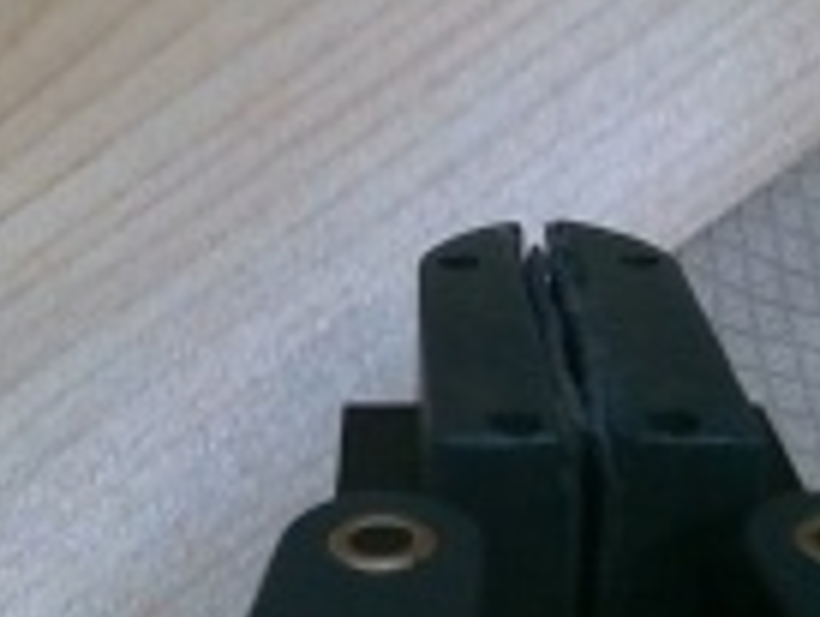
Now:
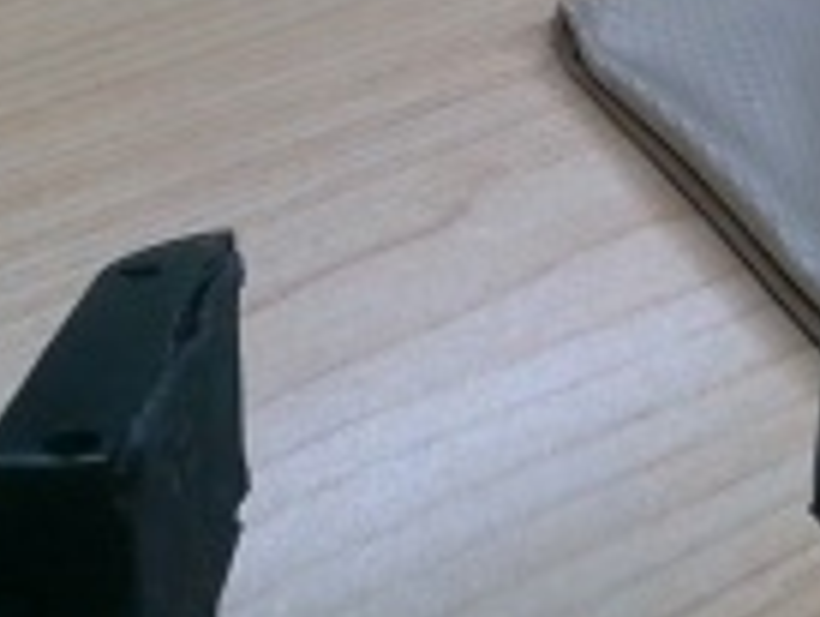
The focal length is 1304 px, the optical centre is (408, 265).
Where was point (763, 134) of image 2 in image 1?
out of view
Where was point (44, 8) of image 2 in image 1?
out of view
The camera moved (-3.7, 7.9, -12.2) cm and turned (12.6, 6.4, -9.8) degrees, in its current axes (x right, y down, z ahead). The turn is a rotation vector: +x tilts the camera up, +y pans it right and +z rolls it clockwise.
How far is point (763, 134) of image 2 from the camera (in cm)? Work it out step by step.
Match in image 1: out of view, so can't triangulate
Depth ≈ 20.9 cm
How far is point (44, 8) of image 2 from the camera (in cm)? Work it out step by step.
Match in image 1: out of view, so can't triangulate
Depth ≈ 21.4 cm
